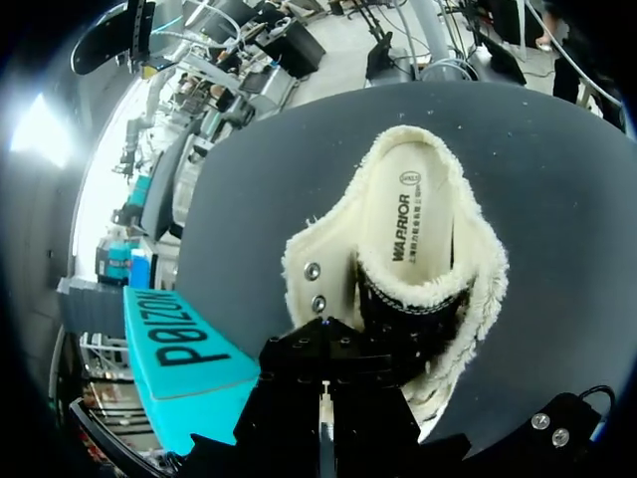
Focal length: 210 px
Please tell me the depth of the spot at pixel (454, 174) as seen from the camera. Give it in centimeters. 10.6 centimeters
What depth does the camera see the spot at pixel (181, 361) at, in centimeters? 18.0 centimeters
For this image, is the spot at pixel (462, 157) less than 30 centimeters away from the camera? yes
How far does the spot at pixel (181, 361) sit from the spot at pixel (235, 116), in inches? 87.4 inches
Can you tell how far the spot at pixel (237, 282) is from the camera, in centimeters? 28.7 centimeters
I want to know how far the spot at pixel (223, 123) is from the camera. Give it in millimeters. 2431 millimeters
